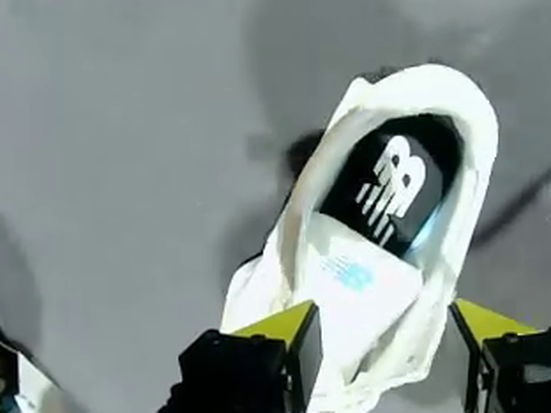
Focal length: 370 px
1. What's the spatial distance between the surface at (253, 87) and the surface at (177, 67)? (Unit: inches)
About 2.4 inches.
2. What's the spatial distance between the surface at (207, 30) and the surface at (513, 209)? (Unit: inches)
About 10.0 inches.
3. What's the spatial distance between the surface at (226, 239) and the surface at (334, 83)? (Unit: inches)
About 5.2 inches.
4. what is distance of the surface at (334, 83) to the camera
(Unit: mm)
About 235 millimeters.
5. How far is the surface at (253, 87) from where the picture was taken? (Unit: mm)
About 246 millimeters.
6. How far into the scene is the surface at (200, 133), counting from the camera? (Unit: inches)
About 10.2 inches.
